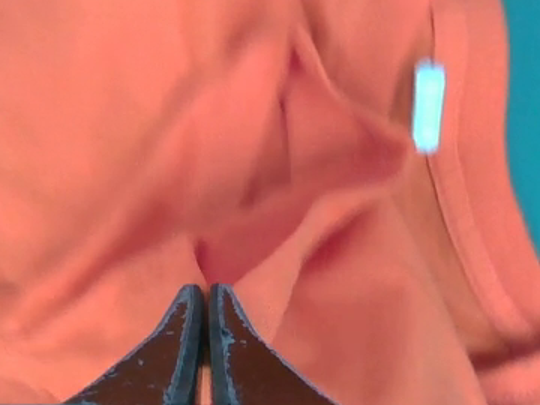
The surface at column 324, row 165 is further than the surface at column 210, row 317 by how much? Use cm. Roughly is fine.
Around 10 centimetres, I think.

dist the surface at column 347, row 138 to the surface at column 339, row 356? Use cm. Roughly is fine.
Roughly 8 centimetres.

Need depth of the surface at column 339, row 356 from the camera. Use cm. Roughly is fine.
Around 20 centimetres.

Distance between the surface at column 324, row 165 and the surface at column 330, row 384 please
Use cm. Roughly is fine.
8 centimetres or so.

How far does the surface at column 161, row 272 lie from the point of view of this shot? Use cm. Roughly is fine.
That's 21 centimetres.

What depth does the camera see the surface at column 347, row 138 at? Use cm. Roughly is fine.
The camera is 21 centimetres from the surface at column 347, row 138.

